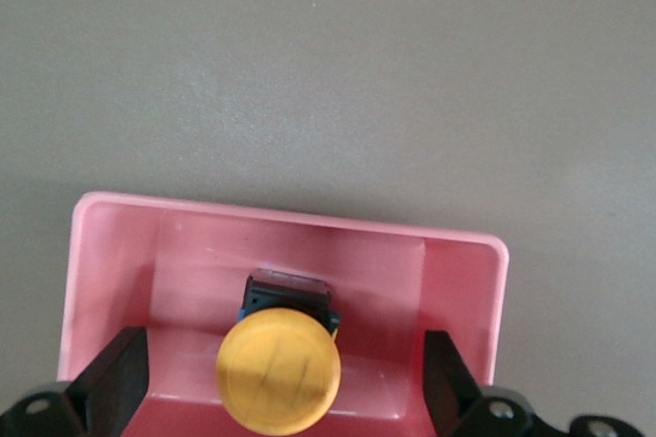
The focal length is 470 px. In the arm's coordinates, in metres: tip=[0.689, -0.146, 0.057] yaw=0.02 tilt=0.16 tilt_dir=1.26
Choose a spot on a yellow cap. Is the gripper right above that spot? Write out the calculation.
Yellow cap: pixel (278, 369)
Going straight down, the gripper lands at: (289, 341)
Error right in the picture ≈ -0.003 m
Error up in the picture ≈ -0.002 m
Picture right, in the arm's axes = (cos(yaw), sin(yaw)) = (cos(0.02), sin(0.02)) = (1.000, 0.020)
Picture up, in the arm's axes = (-sin(yaw), cos(yaw)) = (-0.020, 1.000)
Move = error right × picture right + error up × picture up = -0.003 × (1.000, 0.020) + (-0.002) × (-0.020, 1.000) = (-0.003, -0.002) m
New position = tip + move = (0.689, -0.146) + (-0.003, -0.002) = (0.686, -0.148) m
Distance to move = √((-0.003)² + (-0.002)²) = 0.004 m
Lined up (within 0.02 m)? 0.004 < 0.02, so yes
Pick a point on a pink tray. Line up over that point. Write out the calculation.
Pink tray: pixel (160, 265)
Going straight down, the gripper lands at: (289, 341)
Error right in the picture ≈ -0.061 m
Error up in the picture ≈ 0.018 m
Picture right, in the arm's axes = (cos(yaw), sin(yaw)) = (cos(0.02), sin(0.02)) = (1.000, 0.020)
Picture up, in the arm's axes = (-sin(yaw), cos(yaw)) = (-0.020, 1.000)
Move = error right × picture right + error up × picture up = -0.061 × (1.000, 0.020) + 0.018 × (-0.020, 1.000) = (-0.061, 0.017) m
New position = tip + move = (0.689, -0.146) + (-0.061, 0.017) = (0.628, -0.129) m
Distance to move = √((-0.061)² + 0.017²) = 0.063 m
Lined up before moving (within 0.02 m)? 0.063 ≥ 0.02, so no
